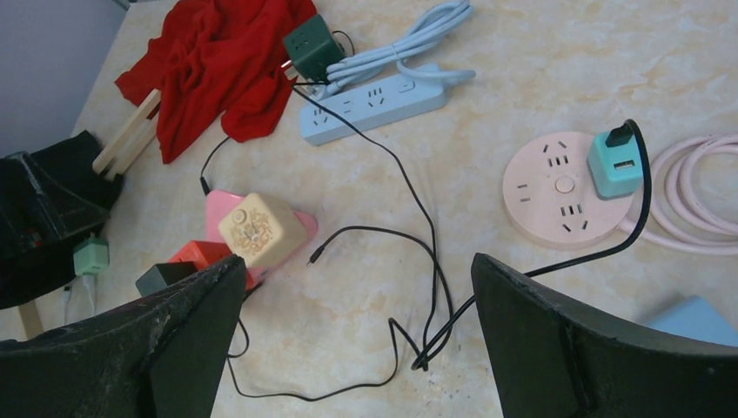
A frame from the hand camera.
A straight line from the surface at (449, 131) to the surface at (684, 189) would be twenty-one centimetres long.
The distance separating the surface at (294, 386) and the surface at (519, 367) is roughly thirty-four centimetres.
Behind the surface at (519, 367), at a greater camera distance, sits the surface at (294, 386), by twenty-eight centimetres.
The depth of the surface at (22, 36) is sixty-six centimetres.
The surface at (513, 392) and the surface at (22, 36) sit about ninety-three centimetres from each other.
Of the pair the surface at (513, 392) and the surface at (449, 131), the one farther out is the surface at (449, 131).
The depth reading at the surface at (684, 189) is thirty centimetres.
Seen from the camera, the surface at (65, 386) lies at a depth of six centimetres.
